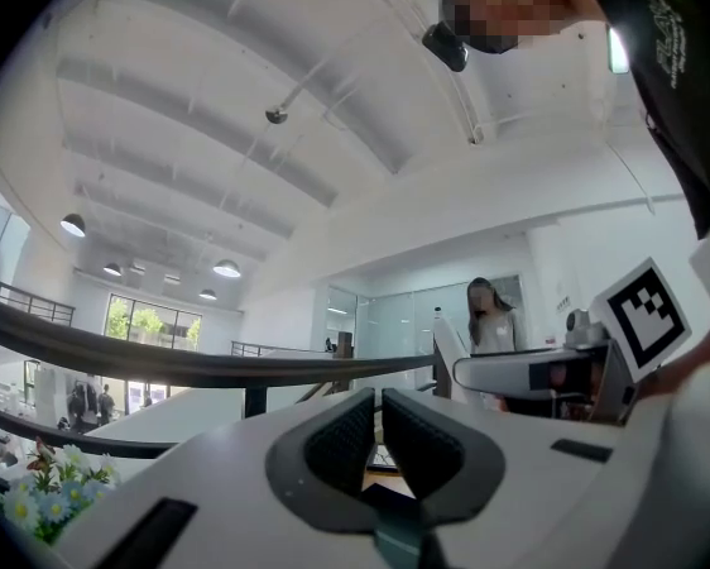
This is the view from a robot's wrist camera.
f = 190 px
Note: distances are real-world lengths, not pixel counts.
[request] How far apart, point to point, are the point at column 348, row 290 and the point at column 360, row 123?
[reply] Roughly 11.0 feet
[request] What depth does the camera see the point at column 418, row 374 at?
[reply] Roughly 12.4 feet
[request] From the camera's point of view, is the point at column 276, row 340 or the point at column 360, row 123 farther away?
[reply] The point at column 276, row 340
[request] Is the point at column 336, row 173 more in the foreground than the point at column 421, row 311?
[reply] Yep
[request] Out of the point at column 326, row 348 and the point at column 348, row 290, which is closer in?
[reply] The point at column 326, row 348
